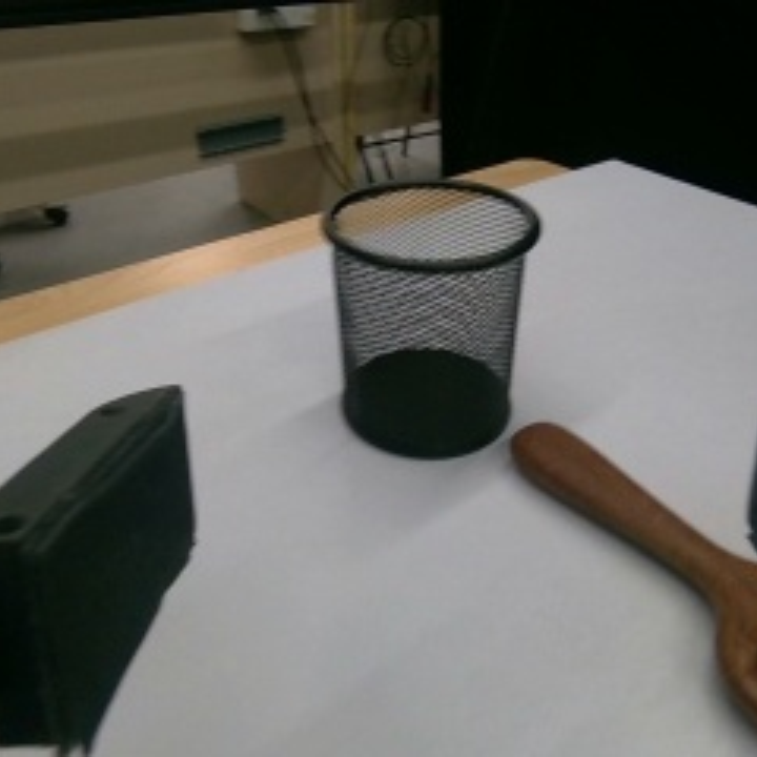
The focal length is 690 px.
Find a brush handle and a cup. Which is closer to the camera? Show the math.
Brush handle: pixel (559, 462), depth ≈ 27.8 cm
Cup: pixel (430, 238), depth ≈ 31.4 cm
Depths: 27.8 < 31.4
Closer: brush handle
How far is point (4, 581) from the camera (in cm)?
6.0
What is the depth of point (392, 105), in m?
1.710
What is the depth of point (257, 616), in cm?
23.5
